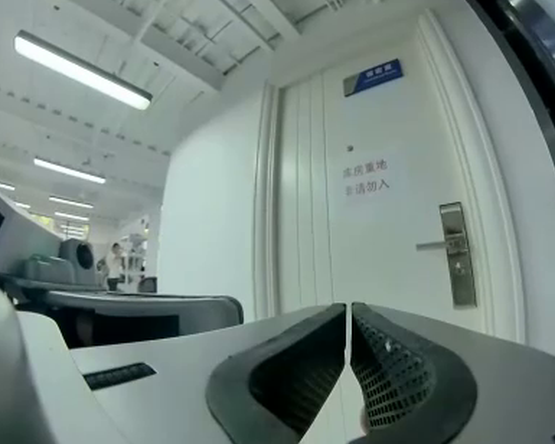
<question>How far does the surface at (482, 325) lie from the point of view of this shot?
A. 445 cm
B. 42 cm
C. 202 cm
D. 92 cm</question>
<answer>B.</answer>
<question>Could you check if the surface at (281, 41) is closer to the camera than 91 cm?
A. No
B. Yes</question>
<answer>A.</answer>
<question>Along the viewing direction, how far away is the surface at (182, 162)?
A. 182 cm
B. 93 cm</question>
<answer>A.</answer>
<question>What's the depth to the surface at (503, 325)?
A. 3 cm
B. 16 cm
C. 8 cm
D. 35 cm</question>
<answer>D.</answer>
